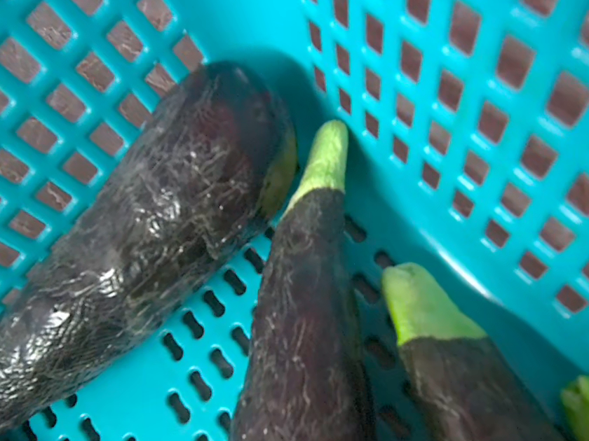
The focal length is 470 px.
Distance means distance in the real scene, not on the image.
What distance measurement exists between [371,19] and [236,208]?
1.99 inches

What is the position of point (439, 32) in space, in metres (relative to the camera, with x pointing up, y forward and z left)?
(0.032, 0.091, -0.027)

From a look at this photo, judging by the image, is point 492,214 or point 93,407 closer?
point 492,214

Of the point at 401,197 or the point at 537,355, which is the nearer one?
the point at 537,355

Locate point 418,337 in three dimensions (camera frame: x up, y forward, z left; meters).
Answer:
(-0.026, 0.110, -0.030)

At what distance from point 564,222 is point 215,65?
0.298 feet

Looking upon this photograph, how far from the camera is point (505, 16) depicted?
0.078 meters

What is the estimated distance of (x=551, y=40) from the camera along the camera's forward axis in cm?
7.3

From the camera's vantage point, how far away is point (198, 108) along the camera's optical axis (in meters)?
0.122

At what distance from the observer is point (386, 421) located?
0.398 feet

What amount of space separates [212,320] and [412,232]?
0.216ft

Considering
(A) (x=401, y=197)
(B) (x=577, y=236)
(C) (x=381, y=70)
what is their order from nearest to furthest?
(B) (x=577, y=236)
(C) (x=381, y=70)
(A) (x=401, y=197)

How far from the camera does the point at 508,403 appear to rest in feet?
0.315

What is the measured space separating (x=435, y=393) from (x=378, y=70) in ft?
0.229

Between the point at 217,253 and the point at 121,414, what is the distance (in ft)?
0.199

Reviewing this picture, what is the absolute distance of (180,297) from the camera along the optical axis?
12.9 centimetres

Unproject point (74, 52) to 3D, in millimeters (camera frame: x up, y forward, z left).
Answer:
(37, 122, 53)

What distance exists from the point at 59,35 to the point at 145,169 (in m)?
0.035

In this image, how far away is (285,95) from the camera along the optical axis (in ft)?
0.490

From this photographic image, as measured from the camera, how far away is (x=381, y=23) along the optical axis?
0.103 m

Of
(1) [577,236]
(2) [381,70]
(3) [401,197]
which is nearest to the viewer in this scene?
(1) [577,236]

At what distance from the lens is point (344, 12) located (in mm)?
111
